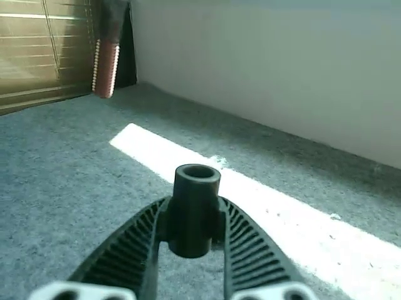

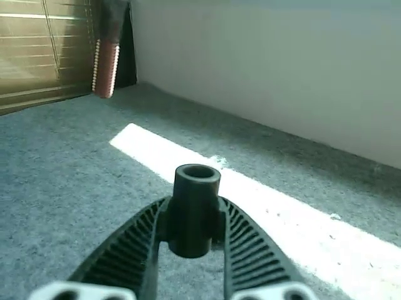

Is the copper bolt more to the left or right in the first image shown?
left
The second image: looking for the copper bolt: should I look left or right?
left
